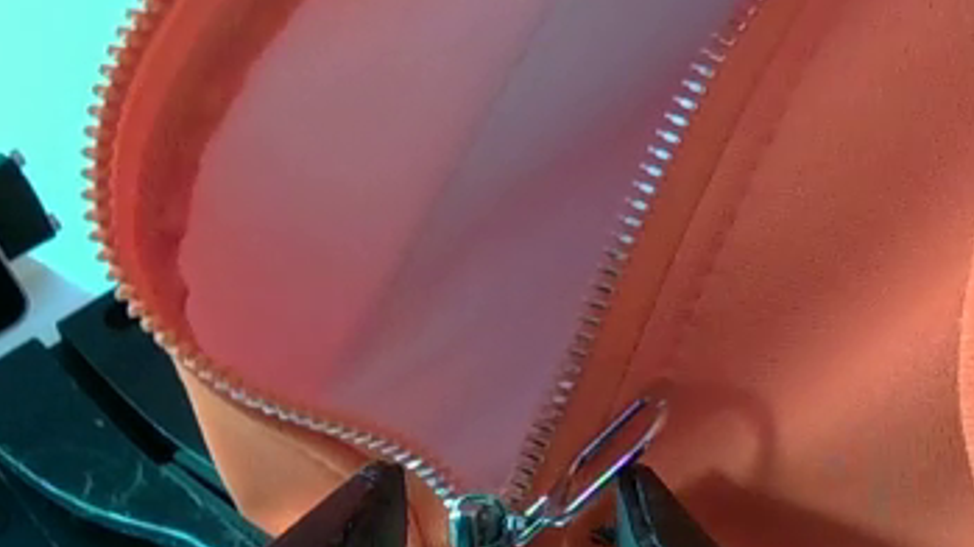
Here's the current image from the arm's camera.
The straight-line distance between the gripper tips and the zipper @ [489, 523] is 6 mm.
